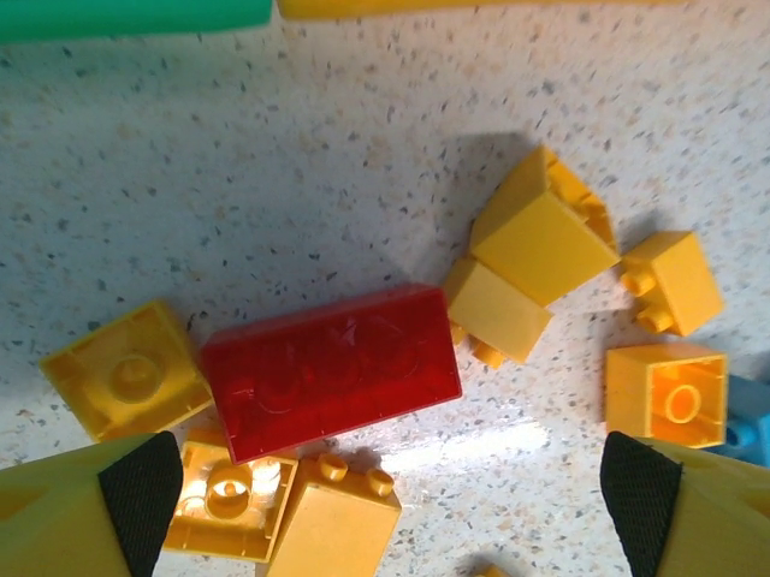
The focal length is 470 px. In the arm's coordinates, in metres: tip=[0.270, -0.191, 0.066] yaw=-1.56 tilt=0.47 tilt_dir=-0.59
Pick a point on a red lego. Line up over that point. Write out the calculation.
Red lego: pixel (308, 375)
Where the gripper would land: (357, 404)
Offset right in the picture: about -0.013 m
Offset up in the picture: about 0.009 m
Picture right, in the arm's axes = (cos(yaw), sin(yaw)) = (cos(-1.56), sin(-1.56)) = (0.011, -1.000)
Picture up, in the arm's axes = (-sin(yaw), cos(yaw)) = (1.000, 0.011)
Move = offset right * picture right + offset up * picture up = -0.013 * (0.011, -1.000) + 0.009 * (1.000, 0.011) = (0.009, 0.013) m
Goal = tip + move = (0.270, -0.191) + (0.009, 0.013) = (0.279, -0.178) m
Length of the move = sqrt(0.009^2 + 0.013^2) = 0.016 m
Lined up before moving (within 0.02 m)? 0.016 < 0.02, so yes
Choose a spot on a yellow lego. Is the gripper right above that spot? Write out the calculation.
Yellow lego: pixel (129, 379)
Where the gripper would land: (357, 404)
Offset right in the picture: about -0.059 m
Offset up in the picture: about 0.008 m
Picture right, in the arm's axes = (cos(yaw), sin(yaw)) = (cos(-1.56), sin(-1.56)) = (0.011, -1.000)
Picture up, in the arm's axes = (-sin(yaw), cos(yaw)) = (1.000, 0.011)
Move = offset right * picture right + offset up * picture up = -0.059 * (0.011, -1.000) + 0.008 * (1.000, 0.011) = (0.007, 0.059) m
Goal = tip + move = (0.270, -0.191) + (0.007, 0.059) = (0.277, -0.132) m
Length of the move = sqrt(0.007^2 + 0.059^2) = 0.059 m
Lined up (within 0.02 m)? 0.059 >= 0.02, so no
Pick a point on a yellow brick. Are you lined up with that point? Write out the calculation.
Yellow brick: pixel (542, 233)
Where the gripper would land: (357, 404)
Offset right in the picture: about 0.051 m
Offset up in the picture: about 0.045 m
Picture right, in the arm's axes = (cos(yaw), sin(yaw)) = (cos(-1.56), sin(-1.56)) = (0.011, -1.000)
Picture up, in the arm's axes = (-sin(yaw), cos(yaw)) = (1.000, 0.011)
Move = offset right * picture right + offset up * picture up = 0.051 * (0.011, -1.000) + 0.045 * (1.000, 0.011) = (0.046, -0.051) m
Goal = tip + move = (0.270, -0.191) + (0.046, -0.051) = (0.316, -0.242) m
Length of the move = sqrt(0.046^2 + (-0.051)^2) = 0.069 m
Lined up (within 0.02 m)? 0.069 >= 0.02, so no
